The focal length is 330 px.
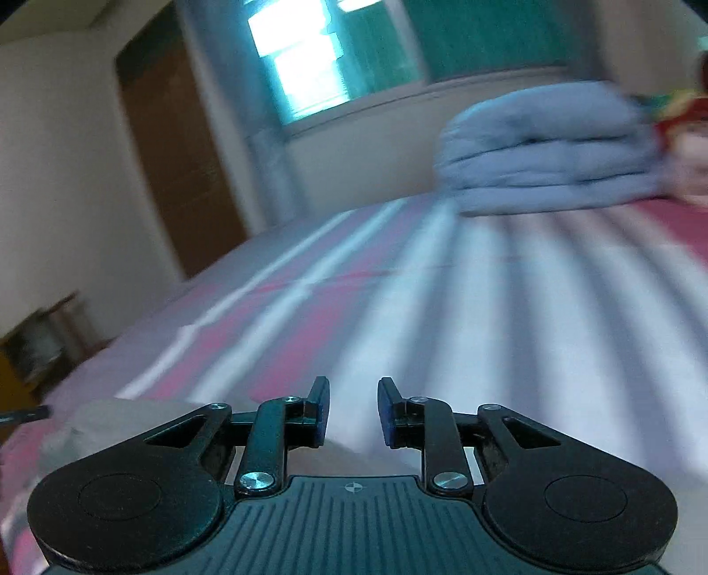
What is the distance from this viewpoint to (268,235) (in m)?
0.962

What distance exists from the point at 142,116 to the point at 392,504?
2.563 m

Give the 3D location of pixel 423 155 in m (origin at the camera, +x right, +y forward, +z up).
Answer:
(0.316, 1.411, 0.699)

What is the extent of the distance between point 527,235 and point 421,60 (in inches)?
53.85

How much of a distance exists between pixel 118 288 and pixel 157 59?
63.06 inches

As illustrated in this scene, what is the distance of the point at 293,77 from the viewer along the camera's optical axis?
1.465 meters

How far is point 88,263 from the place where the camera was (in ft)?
5.323

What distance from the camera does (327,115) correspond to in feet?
4.759

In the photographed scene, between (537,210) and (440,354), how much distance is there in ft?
1.188

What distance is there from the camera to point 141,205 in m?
1.929

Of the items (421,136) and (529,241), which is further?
(421,136)

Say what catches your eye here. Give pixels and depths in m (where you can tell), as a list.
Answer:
- folded blue quilt [549, 151]: 0.545 m
- striped bed [509, 319]: 0.247 m
- window [319, 58]

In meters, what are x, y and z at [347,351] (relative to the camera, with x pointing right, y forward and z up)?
(-0.007, 0.281, -0.041)

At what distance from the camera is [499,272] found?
318mm

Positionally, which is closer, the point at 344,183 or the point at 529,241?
the point at 529,241

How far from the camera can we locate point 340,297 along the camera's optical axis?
0.386 m

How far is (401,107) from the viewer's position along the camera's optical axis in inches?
52.88

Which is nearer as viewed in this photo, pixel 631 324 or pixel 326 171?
pixel 631 324
